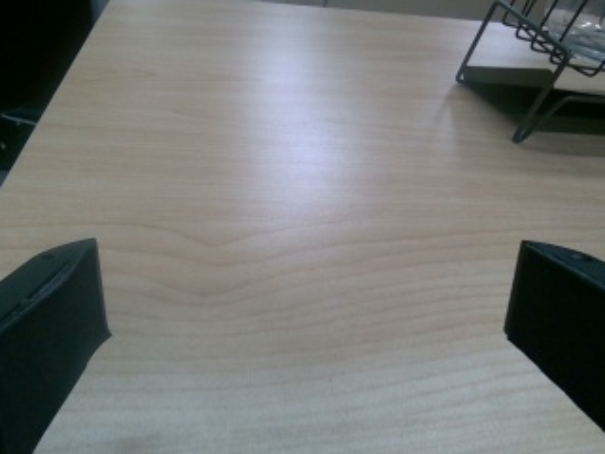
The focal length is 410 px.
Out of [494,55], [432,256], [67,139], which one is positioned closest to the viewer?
[432,256]

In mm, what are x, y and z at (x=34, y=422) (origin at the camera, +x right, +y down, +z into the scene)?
(-43, 31, 62)

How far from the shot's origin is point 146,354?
0.128 m

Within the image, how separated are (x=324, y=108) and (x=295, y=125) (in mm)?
32

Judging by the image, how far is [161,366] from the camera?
0.126 meters

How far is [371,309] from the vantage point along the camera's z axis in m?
0.156

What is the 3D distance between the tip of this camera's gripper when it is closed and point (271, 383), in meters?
0.045

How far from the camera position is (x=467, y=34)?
421 mm

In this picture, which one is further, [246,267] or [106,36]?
[106,36]

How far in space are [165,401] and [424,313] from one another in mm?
97

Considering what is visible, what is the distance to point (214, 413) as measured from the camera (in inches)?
4.68

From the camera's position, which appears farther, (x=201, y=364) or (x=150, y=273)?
(x=150, y=273)

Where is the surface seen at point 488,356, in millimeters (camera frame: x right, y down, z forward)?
(65, 45, 150)

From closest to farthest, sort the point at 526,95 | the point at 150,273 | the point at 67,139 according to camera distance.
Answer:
the point at 150,273
the point at 67,139
the point at 526,95

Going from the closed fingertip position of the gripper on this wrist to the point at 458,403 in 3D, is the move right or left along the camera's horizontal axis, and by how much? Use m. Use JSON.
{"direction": "right", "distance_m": 0.050}

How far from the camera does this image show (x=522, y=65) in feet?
0.932

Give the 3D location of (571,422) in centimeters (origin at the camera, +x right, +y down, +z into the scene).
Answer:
(8.5, 6.2, 13.7)

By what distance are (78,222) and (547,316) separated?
0.163 m

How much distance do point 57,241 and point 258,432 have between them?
0.106 m

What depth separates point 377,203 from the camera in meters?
0.203

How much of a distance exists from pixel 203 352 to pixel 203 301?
2.0 cm

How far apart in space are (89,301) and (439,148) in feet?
0.714

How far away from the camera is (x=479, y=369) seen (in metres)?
0.145

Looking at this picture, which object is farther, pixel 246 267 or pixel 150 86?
pixel 150 86

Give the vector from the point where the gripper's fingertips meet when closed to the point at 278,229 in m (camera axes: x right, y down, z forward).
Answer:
(-0.010, -0.006, 0.065)

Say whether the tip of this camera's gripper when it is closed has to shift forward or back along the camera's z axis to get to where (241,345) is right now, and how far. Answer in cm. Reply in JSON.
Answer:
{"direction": "forward", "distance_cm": 2.2}

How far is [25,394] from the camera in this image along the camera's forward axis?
5.9 cm
